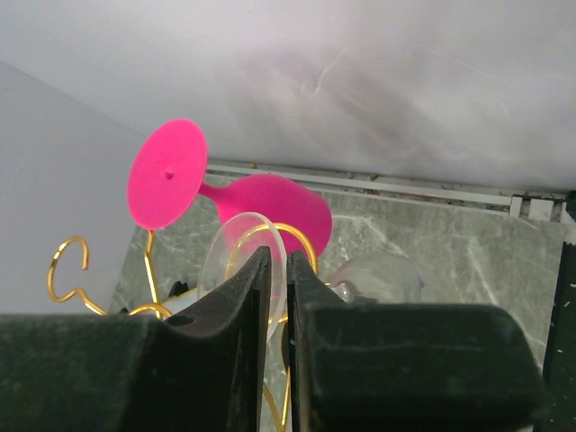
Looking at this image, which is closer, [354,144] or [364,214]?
[354,144]

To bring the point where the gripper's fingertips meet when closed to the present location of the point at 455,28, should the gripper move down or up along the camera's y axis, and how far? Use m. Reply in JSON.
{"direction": "up", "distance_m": 0.132}

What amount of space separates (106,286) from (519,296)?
692 millimetres

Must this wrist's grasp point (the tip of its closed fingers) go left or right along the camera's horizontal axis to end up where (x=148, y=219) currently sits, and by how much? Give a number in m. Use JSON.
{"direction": "left", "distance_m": 0.088}

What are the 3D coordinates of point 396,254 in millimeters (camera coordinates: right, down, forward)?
(127, 51, 443)

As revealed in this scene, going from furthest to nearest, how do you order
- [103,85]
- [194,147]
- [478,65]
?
[103,85], [478,65], [194,147]

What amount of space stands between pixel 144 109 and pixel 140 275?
32.3cm

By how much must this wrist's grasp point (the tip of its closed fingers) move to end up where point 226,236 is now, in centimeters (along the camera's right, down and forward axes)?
(-3.4, -0.5, 4.2)

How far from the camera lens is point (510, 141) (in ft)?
1.085

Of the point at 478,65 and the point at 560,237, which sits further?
the point at 560,237

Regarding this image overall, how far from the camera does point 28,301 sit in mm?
581

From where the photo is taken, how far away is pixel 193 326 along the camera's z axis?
7.0 cm

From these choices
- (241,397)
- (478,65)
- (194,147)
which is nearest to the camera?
(241,397)

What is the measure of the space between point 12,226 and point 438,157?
0.627 metres

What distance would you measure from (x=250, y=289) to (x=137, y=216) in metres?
0.156

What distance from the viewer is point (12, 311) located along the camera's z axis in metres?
0.565

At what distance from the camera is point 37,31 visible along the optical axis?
376 mm

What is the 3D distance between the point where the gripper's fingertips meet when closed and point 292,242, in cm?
14.7

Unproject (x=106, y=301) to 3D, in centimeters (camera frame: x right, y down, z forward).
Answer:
(-37.4, 17.4, 69.9)

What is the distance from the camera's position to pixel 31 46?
417 millimetres

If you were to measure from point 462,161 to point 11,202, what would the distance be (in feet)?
2.102

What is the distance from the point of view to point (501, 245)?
0.386m

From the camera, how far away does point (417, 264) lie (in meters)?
0.427

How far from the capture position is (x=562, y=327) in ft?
1.146

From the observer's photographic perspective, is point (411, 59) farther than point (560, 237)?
No

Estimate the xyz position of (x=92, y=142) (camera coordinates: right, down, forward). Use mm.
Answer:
(-355, -124, 615)

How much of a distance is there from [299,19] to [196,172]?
5.28 inches
